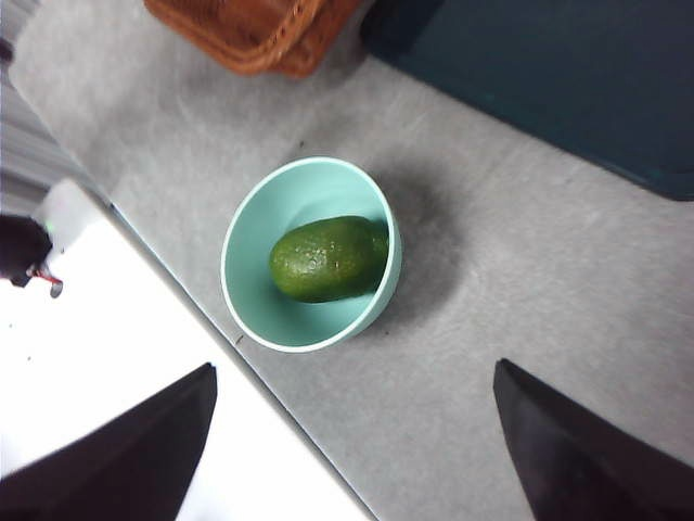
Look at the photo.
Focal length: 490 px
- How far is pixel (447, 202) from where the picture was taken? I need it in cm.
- 31.8 cm
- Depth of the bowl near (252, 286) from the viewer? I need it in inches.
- 12.5 in
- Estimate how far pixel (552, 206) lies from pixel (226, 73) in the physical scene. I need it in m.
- 0.310 m
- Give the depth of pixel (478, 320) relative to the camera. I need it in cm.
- 29.1 cm
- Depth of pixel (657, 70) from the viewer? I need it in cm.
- 27.6 cm
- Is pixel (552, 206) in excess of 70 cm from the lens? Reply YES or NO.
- NO
